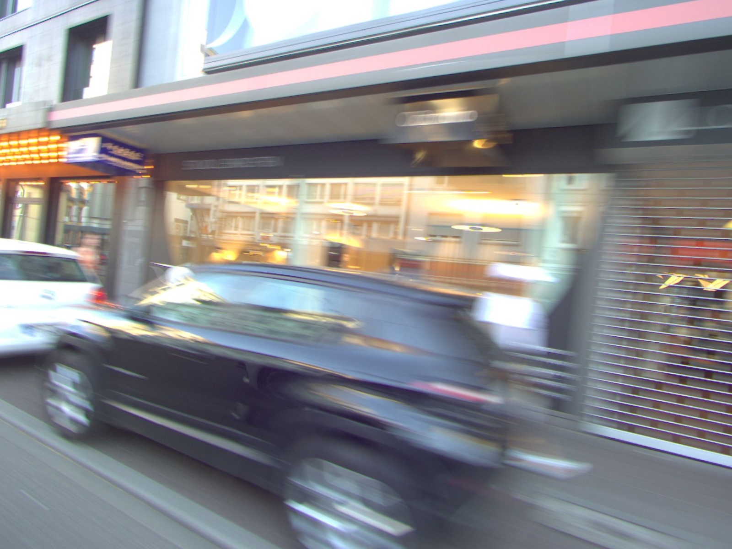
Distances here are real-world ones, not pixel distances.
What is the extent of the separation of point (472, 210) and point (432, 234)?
9.29ft

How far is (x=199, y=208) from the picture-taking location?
10616 mm

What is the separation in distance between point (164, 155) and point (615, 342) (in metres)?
8.67

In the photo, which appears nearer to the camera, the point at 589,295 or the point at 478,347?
the point at 478,347

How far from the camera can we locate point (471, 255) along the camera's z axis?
37.4ft

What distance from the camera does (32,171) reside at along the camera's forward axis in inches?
463

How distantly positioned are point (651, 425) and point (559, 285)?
7.28 feet

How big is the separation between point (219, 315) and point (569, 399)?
435 centimetres

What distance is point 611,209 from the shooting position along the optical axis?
5.34 m

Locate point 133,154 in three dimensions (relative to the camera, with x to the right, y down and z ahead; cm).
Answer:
(-451, -224, 857)

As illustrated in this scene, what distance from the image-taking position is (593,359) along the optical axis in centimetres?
533

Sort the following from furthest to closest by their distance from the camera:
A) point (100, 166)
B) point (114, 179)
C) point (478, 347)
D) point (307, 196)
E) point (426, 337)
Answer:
point (114, 179) > point (100, 166) > point (307, 196) > point (478, 347) > point (426, 337)

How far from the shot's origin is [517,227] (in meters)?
10.7

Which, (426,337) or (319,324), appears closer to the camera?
(426,337)

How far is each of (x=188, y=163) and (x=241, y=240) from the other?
3.33 meters

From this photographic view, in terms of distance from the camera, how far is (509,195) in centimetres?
748

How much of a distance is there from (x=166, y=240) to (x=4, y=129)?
3.98 m

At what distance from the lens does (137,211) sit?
9.47 metres

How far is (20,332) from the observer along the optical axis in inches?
183

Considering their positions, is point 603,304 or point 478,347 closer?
point 478,347

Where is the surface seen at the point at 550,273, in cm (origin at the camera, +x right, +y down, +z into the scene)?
(231, -1, 582)

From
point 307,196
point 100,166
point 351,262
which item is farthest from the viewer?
point 351,262

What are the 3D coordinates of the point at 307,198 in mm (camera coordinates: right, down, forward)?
(-1008, -1236, 7664)
